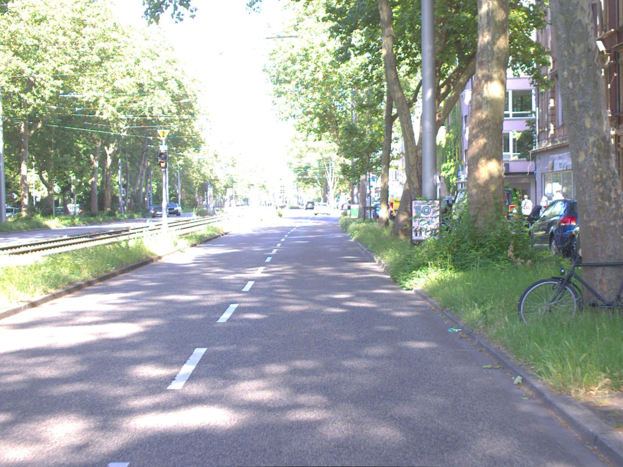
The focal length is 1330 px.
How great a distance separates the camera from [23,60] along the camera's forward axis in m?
79.2

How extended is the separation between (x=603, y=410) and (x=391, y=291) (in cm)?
1410

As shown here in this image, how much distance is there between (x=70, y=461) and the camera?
26.2 feet

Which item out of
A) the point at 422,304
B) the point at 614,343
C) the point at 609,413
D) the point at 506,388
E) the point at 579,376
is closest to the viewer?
the point at 609,413

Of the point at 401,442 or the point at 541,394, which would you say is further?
the point at 541,394

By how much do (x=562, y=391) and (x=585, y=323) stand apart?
2699 mm

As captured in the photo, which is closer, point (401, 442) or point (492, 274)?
point (401, 442)

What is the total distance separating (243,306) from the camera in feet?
64.2

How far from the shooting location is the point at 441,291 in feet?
66.4

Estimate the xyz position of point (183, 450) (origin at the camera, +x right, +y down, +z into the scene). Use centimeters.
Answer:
(-80, 134, 830)

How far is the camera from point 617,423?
871cm

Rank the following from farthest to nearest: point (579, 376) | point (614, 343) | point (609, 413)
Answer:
point (614, 343) → point (579, 376) → point (609, 413)

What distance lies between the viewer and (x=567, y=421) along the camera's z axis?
9.17 metres

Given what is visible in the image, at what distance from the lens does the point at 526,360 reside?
38.9ft

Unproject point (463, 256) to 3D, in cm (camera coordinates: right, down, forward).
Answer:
(259, 40, 2280)

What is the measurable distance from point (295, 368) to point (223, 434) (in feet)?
11.3

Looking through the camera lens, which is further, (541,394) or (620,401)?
(541,394)

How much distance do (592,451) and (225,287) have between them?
15949 mm

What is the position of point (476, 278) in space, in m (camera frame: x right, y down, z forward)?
(2.43, 0.66, 19.70)

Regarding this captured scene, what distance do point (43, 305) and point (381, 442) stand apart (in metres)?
11.5

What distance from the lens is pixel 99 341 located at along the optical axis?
1466cm

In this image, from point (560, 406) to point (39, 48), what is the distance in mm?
73367

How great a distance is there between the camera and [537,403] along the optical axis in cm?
1024
